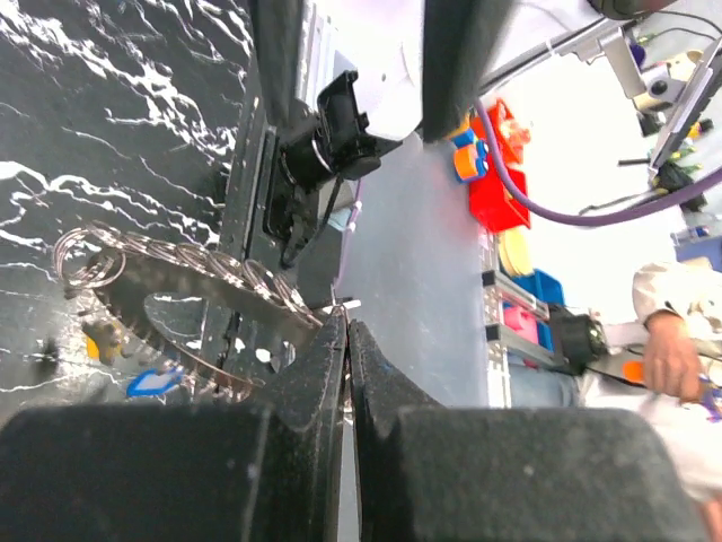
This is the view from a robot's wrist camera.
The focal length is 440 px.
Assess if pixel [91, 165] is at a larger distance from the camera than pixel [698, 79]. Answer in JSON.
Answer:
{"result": false}
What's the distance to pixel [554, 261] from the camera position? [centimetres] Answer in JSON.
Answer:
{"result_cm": 246.5}
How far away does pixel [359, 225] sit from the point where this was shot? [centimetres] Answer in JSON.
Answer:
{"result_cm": 60.2}
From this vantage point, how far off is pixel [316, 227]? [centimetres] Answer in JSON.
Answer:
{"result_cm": 52.6}
